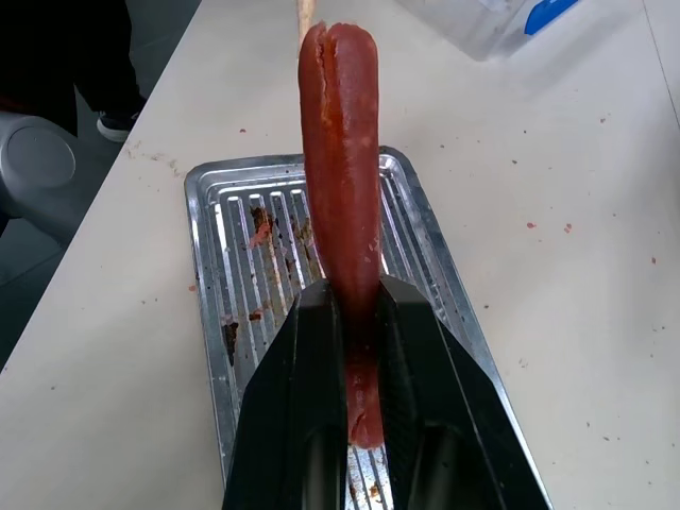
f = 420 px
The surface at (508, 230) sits 280 mm from the camera.
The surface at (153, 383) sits 196 mm from the camera.
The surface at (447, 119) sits 328 mm from the camera.
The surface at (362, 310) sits 90 mm from the camera.
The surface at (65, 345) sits 199 mm from the camera.
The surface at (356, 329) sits 91 mm from the camera.
